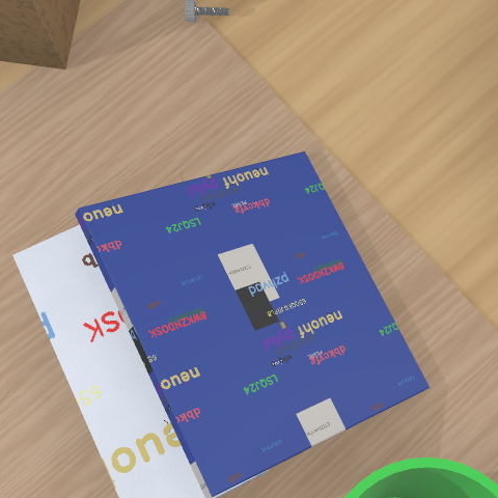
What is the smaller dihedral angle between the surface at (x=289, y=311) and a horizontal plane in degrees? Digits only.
28
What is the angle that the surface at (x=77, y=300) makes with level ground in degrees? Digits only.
0
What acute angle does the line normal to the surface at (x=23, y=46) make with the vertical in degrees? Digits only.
90
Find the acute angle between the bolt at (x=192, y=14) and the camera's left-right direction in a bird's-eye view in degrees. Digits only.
1
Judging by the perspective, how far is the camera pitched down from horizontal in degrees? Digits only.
75
